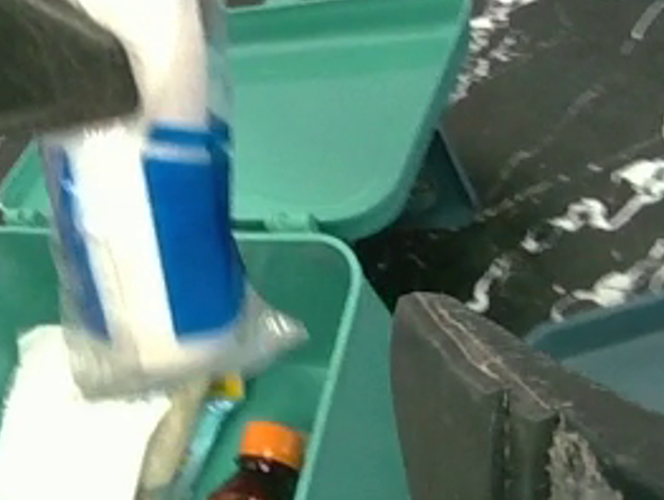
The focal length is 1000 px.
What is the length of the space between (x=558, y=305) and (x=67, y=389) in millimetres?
231

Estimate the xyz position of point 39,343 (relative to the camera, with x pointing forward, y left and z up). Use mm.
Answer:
(486, 146, -47)

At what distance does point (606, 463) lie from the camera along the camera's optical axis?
3.40 inches

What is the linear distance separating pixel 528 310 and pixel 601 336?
41 millimetres

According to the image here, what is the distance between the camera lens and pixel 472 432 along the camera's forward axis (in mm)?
117

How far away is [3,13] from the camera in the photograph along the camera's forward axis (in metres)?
0.14

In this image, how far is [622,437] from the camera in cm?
9.3

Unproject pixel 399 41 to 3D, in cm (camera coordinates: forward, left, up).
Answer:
(49.9, -3.2, 10.3)

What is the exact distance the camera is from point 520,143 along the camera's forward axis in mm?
524

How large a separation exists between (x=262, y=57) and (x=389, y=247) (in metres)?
0.12

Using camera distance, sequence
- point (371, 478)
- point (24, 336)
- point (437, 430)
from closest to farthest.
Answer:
point (437, 430) → point (371, 478) → point (24, 336)

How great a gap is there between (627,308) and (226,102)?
0.30 meters

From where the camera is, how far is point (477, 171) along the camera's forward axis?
1.721 ft

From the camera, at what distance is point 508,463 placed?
106 millimetres

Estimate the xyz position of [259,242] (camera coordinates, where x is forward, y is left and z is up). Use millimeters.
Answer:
(399, 29, 3)

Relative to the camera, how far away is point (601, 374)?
44.6 centimetres

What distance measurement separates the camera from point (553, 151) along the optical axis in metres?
0.51

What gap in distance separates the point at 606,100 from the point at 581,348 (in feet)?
0.45

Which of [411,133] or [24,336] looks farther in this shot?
[24,336]

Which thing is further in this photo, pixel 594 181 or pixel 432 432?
pixel 594 181

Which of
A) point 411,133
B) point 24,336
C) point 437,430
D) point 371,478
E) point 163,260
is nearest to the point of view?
point 437,430

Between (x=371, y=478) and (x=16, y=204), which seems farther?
(x=16, y=204)

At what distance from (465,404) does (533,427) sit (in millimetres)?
21
